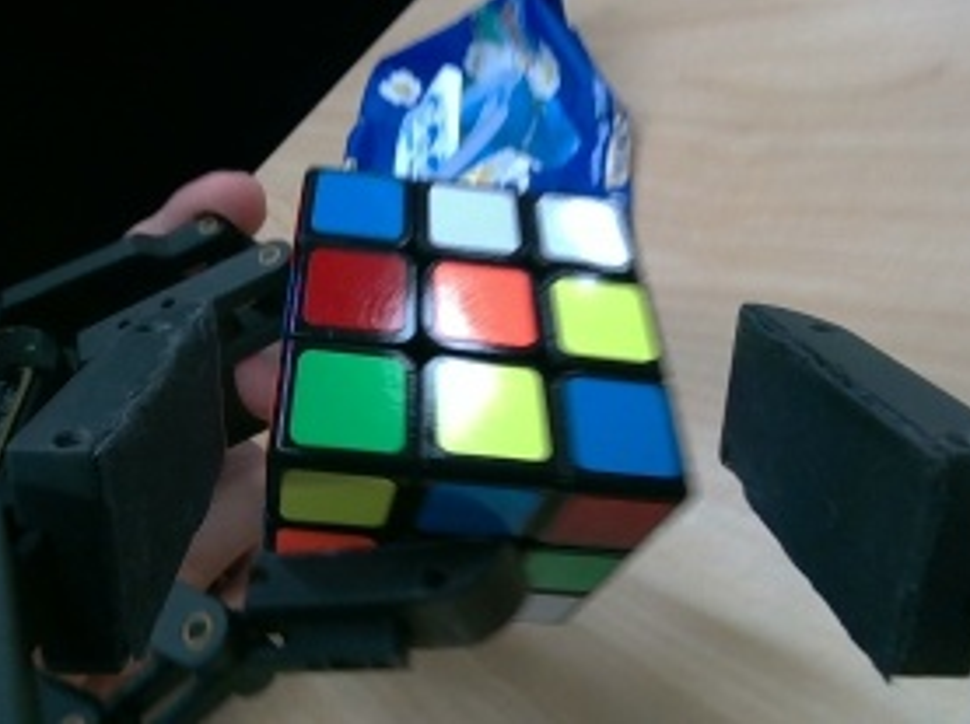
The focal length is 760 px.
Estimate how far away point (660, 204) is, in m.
0.28
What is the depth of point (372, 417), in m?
0.10
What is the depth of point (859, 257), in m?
0.22
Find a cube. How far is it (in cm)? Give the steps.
Position in the image: (467, 365)
Opposite edges: (283, 377), (673, 421)
Apparent span = sqrt((673 - 283)^2 + (421 - 377)^2) = 392 px
Real span ≈ 5.3 cm
Distance = focal length * real span / apparent span = 760 * 5.3 / 392 = 10.3 cm
